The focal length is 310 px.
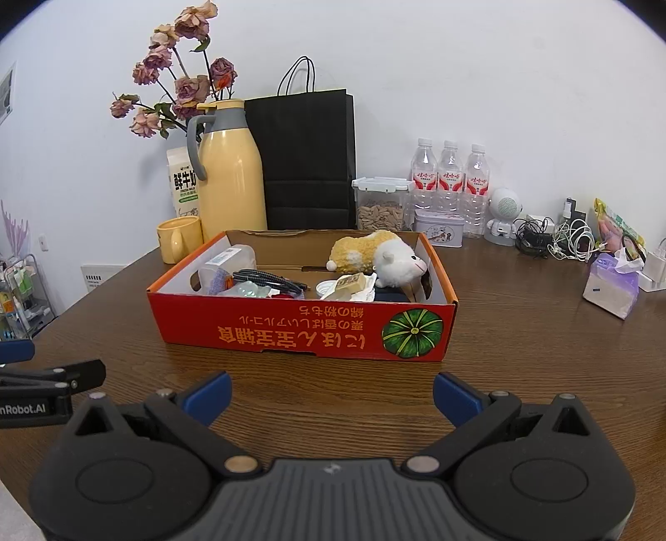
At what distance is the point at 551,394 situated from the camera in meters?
0.245

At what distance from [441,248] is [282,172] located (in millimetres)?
379

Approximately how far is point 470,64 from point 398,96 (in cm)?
20.3

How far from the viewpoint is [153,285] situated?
1.018ft

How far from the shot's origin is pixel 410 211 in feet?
2.064

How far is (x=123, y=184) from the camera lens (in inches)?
32.76

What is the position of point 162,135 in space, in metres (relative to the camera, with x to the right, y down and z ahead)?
(-0.397, -0.384, 0.564)

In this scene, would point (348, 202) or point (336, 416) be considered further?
point (348, 202)

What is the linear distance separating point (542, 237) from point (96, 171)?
1429 mm

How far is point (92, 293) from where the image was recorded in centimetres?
46.5

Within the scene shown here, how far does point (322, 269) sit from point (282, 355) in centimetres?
21.9

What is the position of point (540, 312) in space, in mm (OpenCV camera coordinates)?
(303, 18, 382)

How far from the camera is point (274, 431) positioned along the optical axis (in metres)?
0.234

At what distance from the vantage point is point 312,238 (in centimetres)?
48.5

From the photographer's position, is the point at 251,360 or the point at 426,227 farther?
the point at 426,227

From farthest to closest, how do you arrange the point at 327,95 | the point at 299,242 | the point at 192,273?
the point at 327,95 → the point at 299,242 → the point at 192,273

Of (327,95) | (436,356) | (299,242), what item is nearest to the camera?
(436,356)

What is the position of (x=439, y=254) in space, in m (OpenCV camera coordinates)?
(0.206, -0.089, 0.577)

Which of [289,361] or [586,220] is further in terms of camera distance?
[586,220]

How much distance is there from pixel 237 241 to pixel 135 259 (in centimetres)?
74.3

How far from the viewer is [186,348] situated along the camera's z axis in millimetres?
327

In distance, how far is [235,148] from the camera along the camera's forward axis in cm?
50.9

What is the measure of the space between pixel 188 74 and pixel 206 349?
799mm
